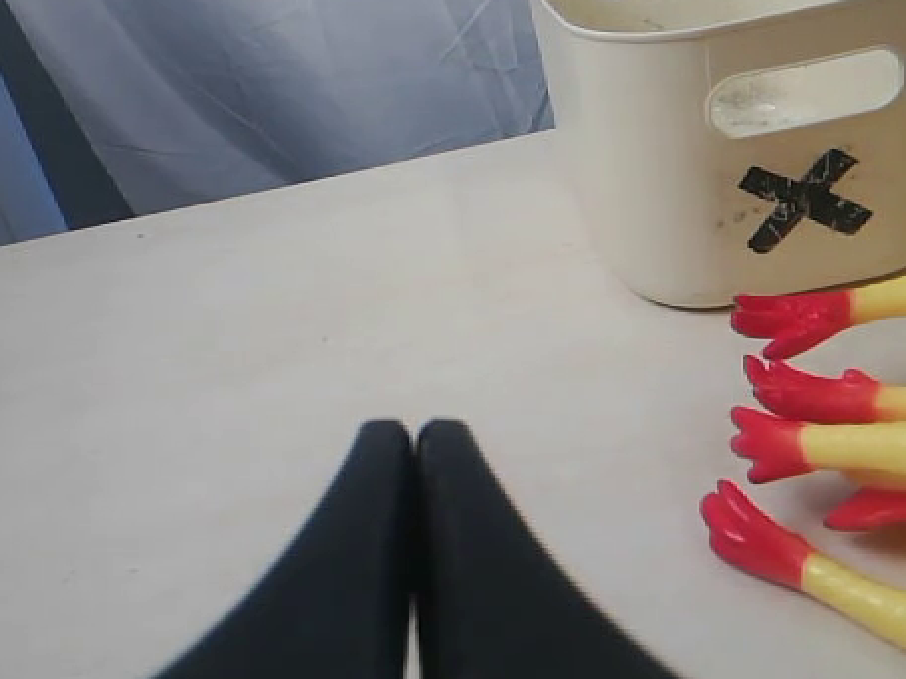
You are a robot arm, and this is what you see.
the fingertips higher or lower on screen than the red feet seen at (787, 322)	Lower
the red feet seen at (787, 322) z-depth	33.0 centimeters
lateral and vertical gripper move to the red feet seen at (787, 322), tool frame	Right by 12.6 centimeters, down by 7.4 centimeters
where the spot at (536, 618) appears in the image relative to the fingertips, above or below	Below
